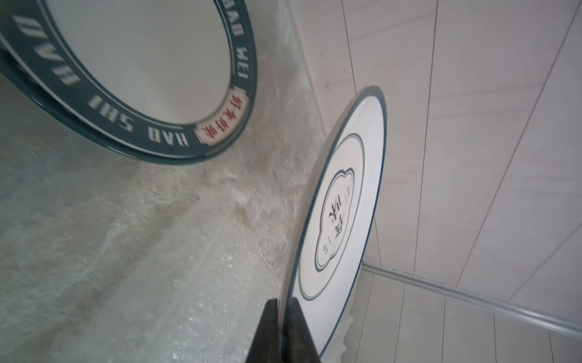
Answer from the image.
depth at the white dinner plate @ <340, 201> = 0.14 m.
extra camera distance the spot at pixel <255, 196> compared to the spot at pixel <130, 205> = 0.12 m.
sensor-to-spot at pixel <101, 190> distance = 0.15 m.
